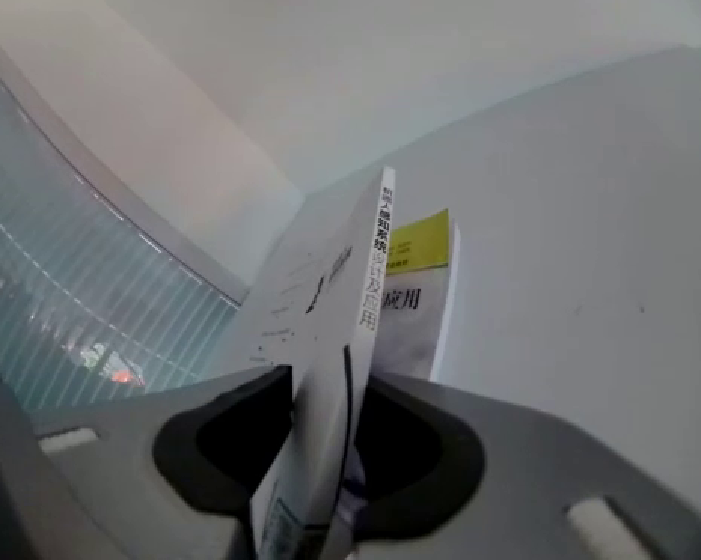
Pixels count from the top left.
quick check: point 143,152 or point 472,346 closer to cam? -> point 472,346
how far away is point 136,163 from the camera in this shot
Roughly is fine. -> approximately 27 cm
Tell me the distance between point 193,366 and point 498,231. Roughly is fine. -> approximately 49 cm
Please report the distance between the lens and point 498,231. Roughly is fine. -> approximately 15 cm
Farther one, point 260,235 or point 193,366? -> point 260,235
